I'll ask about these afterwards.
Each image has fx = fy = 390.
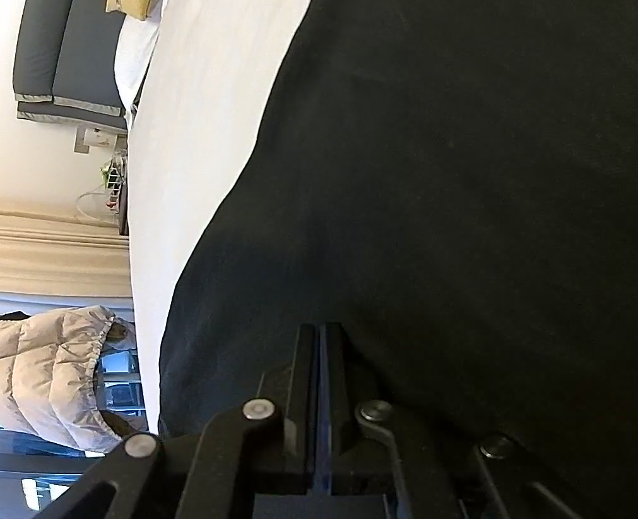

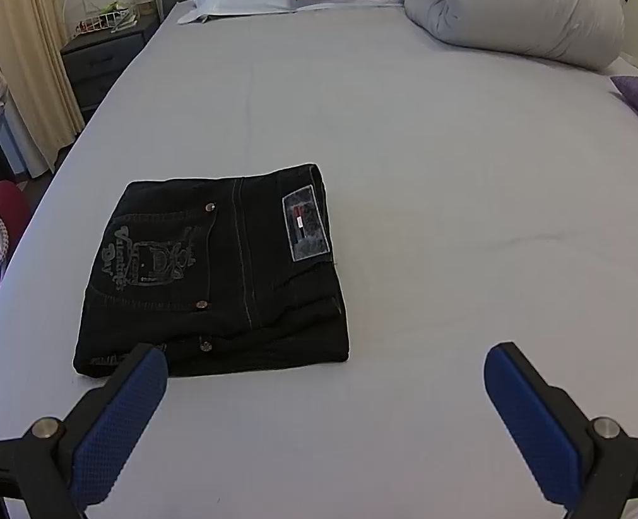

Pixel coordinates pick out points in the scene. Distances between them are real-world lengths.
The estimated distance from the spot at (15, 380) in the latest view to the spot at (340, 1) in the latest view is 4.8 ft.
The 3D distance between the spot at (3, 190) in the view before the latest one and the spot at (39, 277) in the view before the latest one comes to 2.4 ft.
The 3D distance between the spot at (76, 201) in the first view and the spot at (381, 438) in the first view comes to 7.7 ft.
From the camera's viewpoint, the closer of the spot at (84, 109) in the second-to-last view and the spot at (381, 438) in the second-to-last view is the spot at (381, 438) in the second-to-last view.
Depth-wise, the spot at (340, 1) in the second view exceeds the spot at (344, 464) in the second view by 3.1 ft.
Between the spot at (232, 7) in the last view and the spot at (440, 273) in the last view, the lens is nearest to the spot at (440, 273) in the last view.
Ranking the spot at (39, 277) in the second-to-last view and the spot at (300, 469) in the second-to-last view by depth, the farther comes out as the spot at (39, 277) in the second-to-last view.
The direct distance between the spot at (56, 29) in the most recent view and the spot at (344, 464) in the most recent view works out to 6.7 ft.
